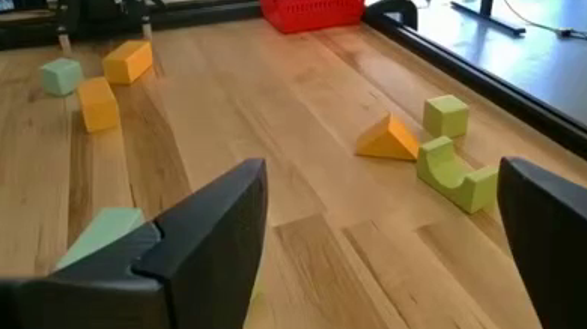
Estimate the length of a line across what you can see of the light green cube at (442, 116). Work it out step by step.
Real size ≈ 4.0 cm
Edge pixels: (423, 116), (467, 116)
Size in pixels = 467 − 423 = 44 px
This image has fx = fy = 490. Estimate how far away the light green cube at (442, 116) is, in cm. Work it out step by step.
Distance = focal length × real size / size in pixels = 490 × 4.0 / 44 = 44.5 cm
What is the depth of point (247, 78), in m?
0.576
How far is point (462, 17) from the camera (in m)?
3.633
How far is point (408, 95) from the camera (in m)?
0.543
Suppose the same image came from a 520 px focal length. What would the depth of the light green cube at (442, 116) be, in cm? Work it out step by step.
Distance = focal length × real size / size in pixels = 520 × 4.0 / 44 = 47.3 cm
